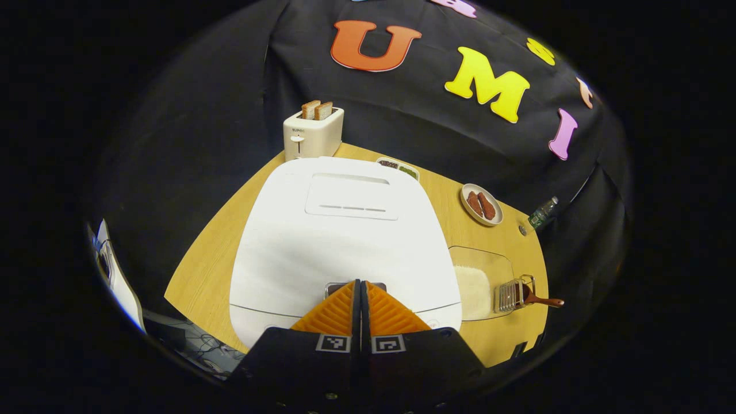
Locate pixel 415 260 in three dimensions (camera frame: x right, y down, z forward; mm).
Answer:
(51, 62, 184)

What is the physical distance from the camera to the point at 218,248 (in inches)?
11.83

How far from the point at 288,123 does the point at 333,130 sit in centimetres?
13.2

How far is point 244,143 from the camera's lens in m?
0.627

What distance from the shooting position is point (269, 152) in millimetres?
791

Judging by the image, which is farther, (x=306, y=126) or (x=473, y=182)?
(x=473, y=182)

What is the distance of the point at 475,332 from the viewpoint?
27.3cm

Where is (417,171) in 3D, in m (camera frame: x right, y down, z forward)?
(0.174, -0.151, 0.611)

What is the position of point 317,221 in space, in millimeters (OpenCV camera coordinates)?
(-55, 16, 196)

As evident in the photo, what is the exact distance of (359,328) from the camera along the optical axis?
84mm

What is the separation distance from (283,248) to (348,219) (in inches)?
3.16

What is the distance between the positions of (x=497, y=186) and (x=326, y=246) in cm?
87.7

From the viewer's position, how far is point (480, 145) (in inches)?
24.63

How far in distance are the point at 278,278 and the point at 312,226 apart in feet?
0.238

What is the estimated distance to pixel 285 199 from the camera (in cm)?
20.5

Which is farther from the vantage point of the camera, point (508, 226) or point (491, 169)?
point (491, 169)

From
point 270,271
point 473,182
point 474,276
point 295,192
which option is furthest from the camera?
point 473,182

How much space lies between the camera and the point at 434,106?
564 mm

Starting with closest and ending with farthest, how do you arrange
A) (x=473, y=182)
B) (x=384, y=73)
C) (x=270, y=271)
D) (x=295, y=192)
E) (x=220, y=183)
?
(x=270, y=271) < (x=295, y=192) < (x=384, y=73) < (x=220, y=183) < (x=473, y=182)

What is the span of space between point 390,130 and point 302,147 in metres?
0.386

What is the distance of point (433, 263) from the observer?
0.603 ft

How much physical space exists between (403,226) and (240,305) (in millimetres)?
200

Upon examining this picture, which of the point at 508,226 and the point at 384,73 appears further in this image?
the point at 508,226
